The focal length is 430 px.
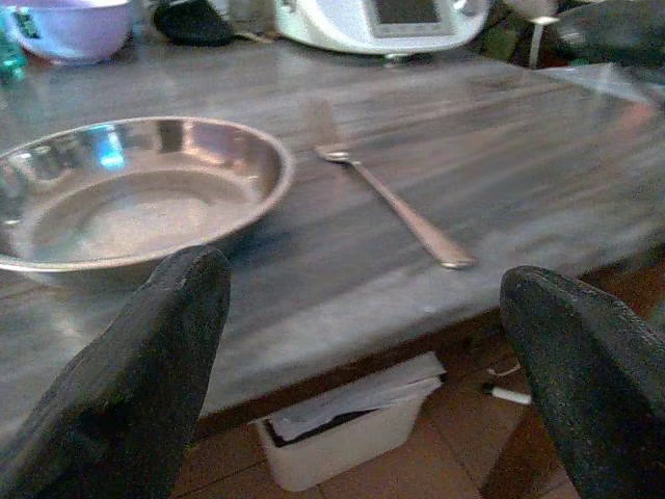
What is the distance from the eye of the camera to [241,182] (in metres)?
0.240

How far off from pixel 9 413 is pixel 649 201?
32.4cm

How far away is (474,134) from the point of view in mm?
333

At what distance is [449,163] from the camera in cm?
28.7

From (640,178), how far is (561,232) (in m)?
0.103

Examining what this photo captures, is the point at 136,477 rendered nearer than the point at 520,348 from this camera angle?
Yes

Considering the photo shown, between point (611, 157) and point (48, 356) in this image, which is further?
point (611, 157)

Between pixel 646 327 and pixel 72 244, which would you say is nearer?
pixel 646 327

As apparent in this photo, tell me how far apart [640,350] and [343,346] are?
0.355ft

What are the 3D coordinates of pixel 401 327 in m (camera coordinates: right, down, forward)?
(0.026, 0.032, 0.171)

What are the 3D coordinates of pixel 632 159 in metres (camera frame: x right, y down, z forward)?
(0.212, -0.064, 0.299)

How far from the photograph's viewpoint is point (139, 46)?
0.538 metres

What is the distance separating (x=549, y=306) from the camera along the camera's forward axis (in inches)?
3.28

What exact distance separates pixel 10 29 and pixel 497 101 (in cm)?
51.2

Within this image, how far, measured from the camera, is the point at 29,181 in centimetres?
21.1

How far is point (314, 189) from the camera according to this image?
0.248 metres

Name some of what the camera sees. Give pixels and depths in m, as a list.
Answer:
- plate [136, 199]: 0.229 m

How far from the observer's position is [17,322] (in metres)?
0.163
